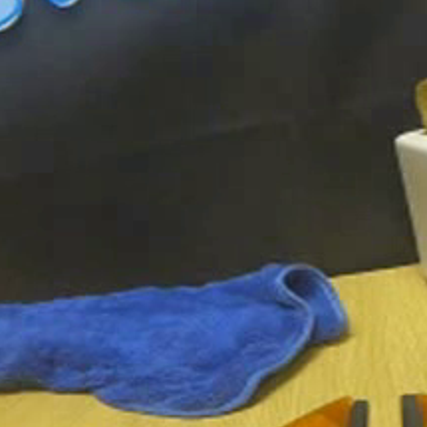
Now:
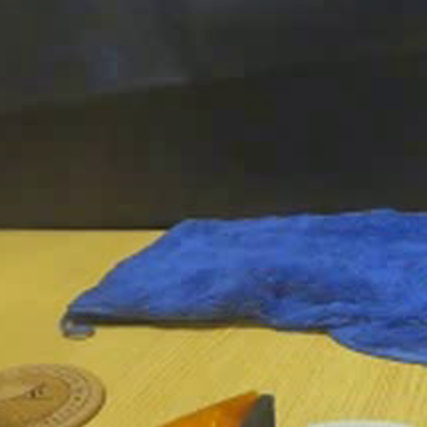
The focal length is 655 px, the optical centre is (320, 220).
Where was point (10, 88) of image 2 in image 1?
out of view
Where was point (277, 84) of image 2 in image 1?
[46, 180]
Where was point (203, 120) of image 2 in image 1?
out of view
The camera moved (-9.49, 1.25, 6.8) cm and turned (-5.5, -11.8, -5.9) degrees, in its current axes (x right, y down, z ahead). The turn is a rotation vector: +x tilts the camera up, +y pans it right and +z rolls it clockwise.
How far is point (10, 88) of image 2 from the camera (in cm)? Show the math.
Same point in image 1: out of view, so can't triangulate
Depth by eye ≈ 65.9 cm
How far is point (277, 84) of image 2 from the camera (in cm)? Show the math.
Same point in image 1: (46, 180)
Lens distortion: too large to triangulate
Depth by eye ≈ 58.5 cm
